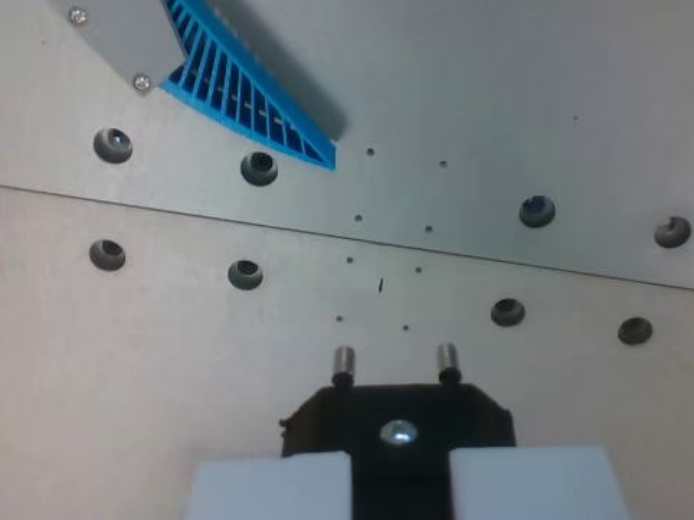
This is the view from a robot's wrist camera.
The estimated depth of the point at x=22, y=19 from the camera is 39.9 cm.
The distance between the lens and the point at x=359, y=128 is 42.0 cm.
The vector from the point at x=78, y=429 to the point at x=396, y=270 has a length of 20.9 cm.
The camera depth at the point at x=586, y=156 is 42.5 cm.
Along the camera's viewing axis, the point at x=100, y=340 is 48.2 cm out.
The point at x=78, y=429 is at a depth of 51.2 cm.
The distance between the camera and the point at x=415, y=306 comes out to 46.8 cm.
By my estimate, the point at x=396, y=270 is 45.7 cm from the camera.
